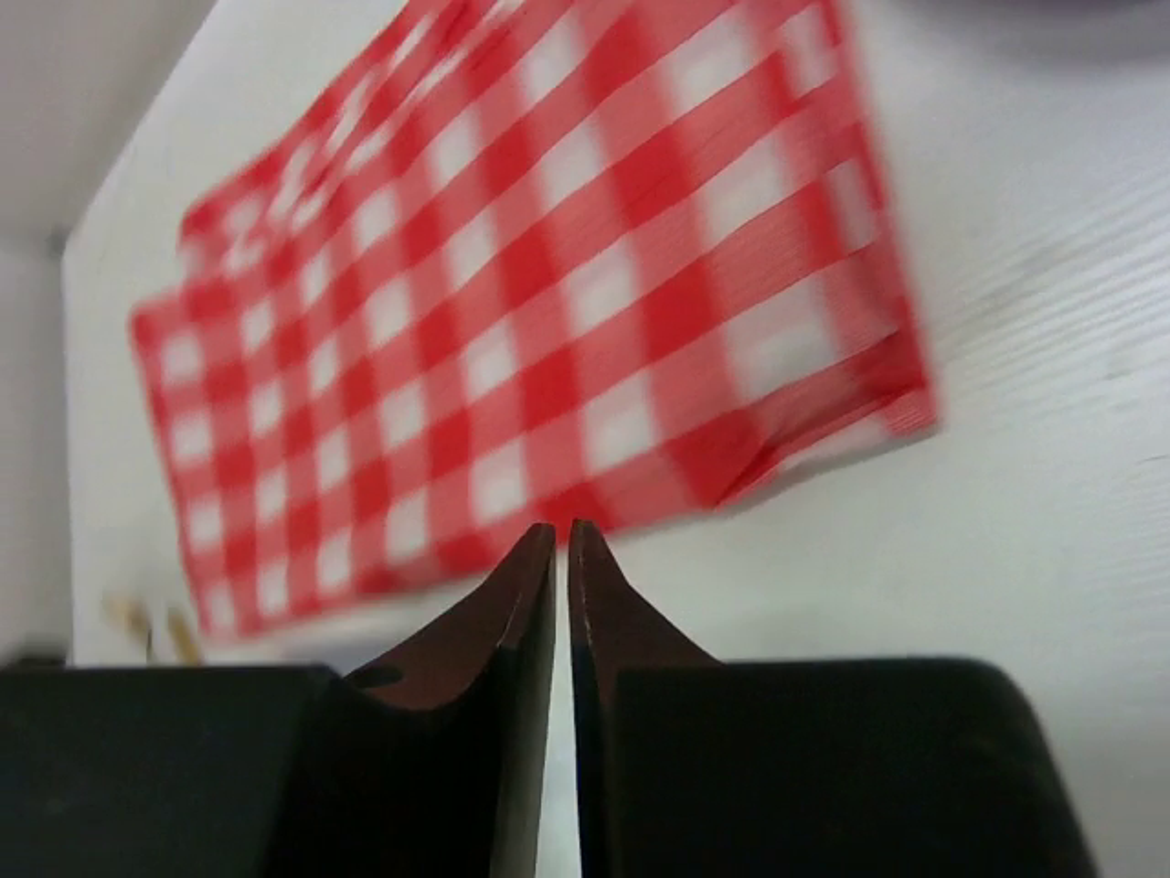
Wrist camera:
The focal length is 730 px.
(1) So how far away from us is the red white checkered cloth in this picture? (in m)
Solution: roughly 0.272 metres
